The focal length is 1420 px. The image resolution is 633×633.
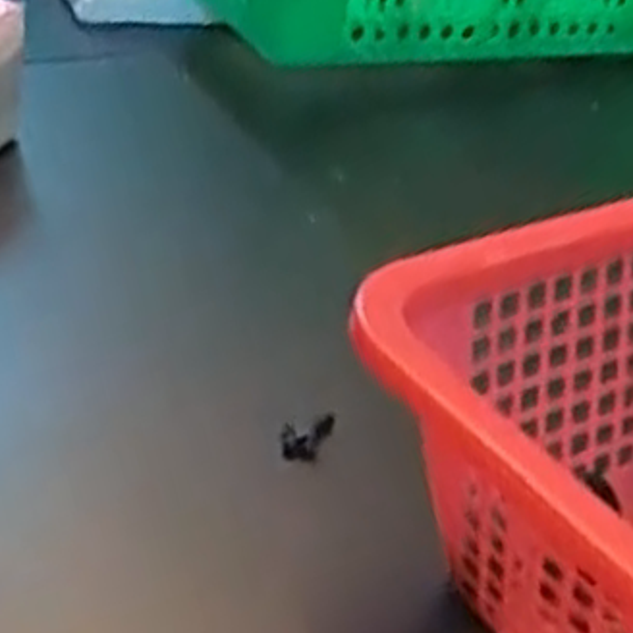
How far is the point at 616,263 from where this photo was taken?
357mm

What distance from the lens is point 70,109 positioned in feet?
1.66

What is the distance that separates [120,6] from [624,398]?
0.29 m

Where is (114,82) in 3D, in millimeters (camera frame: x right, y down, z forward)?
(-76, -88, 523)

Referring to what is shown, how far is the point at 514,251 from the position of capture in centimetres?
33.5

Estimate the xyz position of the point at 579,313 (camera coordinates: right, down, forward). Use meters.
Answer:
(0.064, -0.001, 0.355)

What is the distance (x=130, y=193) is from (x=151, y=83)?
2.48 inches

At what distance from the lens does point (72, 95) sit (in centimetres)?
51.4

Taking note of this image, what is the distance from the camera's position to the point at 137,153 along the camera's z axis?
19.58 inches

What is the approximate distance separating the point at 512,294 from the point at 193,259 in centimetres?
16.4

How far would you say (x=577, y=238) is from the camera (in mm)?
344

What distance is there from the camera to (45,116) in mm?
499

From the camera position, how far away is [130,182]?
19.17 inches

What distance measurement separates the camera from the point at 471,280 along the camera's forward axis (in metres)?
0.33

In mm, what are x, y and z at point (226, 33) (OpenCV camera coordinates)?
(-37, -118, 583)
